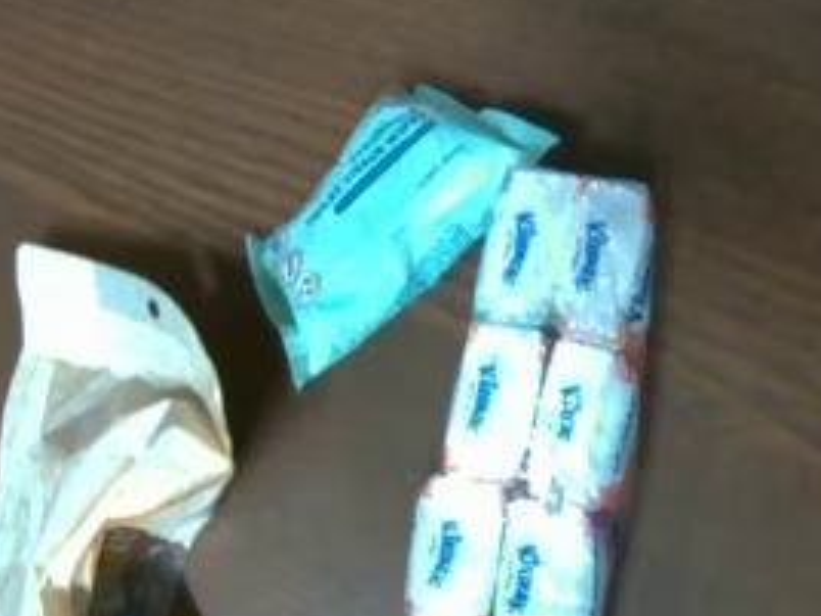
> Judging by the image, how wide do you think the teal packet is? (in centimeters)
5.6 cm.
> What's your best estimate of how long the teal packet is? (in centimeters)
11.5 cm.
